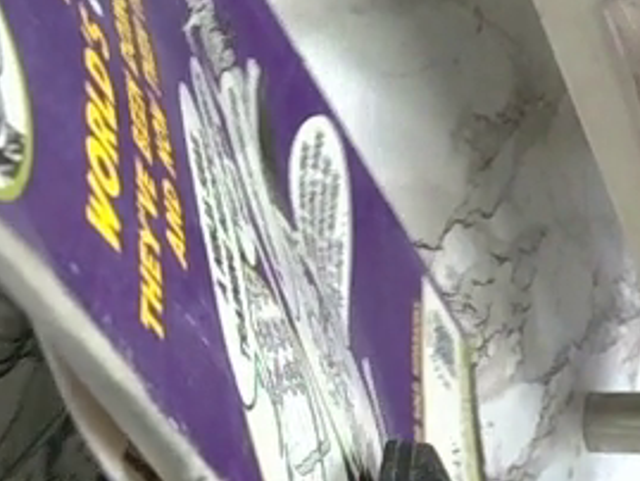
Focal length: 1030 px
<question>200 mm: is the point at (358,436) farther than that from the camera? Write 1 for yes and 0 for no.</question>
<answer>0</answer>
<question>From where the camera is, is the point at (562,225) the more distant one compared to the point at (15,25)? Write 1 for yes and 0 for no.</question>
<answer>1</answer>
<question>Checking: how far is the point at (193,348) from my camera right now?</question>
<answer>89 mm.</answer>
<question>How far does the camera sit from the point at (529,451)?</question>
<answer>335 mm.</answer>
